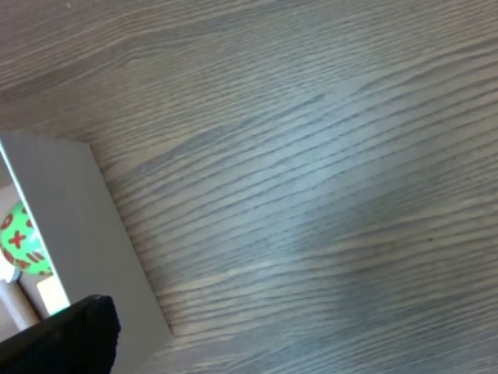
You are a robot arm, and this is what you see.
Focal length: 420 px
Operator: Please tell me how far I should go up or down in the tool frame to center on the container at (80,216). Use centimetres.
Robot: 9.0 cm down.
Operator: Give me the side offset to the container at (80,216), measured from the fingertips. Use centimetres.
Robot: 17.1 cm to the left.
